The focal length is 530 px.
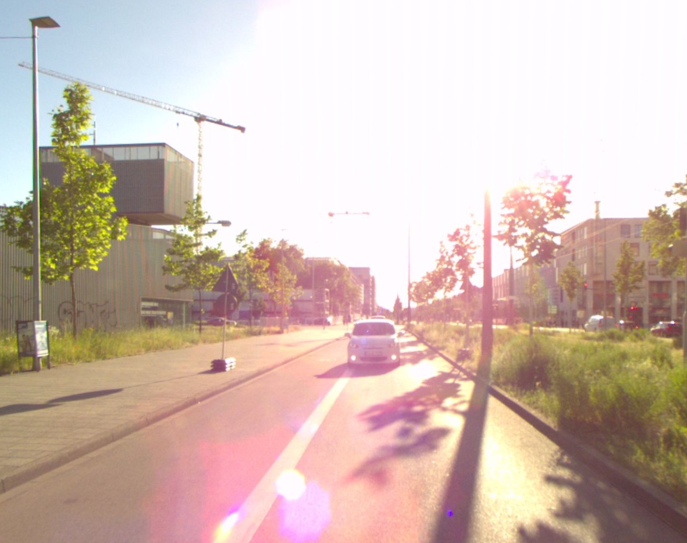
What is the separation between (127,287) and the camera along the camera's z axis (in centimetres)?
3313

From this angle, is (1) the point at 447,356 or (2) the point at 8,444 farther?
(1) the point at 447,356

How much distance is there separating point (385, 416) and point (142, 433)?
3.82 m

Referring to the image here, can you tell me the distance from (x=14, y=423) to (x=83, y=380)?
4899 mm

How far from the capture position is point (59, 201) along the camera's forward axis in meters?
18.1

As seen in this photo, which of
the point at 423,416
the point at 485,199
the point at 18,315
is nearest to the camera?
the point at 423,416

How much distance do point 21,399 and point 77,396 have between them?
36.3 inches

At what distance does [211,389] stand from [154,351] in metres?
9.96

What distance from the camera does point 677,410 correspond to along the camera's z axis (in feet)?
21.5

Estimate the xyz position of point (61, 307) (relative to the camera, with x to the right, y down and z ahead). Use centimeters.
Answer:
(-1398, 192, 2751)

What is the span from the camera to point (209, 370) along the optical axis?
1551cm

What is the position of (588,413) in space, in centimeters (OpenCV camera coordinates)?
(303, 174, 616)

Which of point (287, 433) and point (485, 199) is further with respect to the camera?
point (485, 199)

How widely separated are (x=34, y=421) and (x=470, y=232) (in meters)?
18.0

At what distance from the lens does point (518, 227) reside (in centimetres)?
1253

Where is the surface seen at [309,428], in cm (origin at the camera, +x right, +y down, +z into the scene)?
(-48, 242, 798)

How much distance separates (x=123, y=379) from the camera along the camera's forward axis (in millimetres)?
13239

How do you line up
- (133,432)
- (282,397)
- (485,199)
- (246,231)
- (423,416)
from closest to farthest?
(133,432)
(423,416)
(282,397)
(485,199)
(246,231)

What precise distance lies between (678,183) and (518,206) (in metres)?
48.0

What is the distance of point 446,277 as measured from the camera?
32000 millimetres

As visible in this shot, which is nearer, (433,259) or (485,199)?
(485,199)

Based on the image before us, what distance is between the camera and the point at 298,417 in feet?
29.1

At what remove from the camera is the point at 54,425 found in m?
7.98
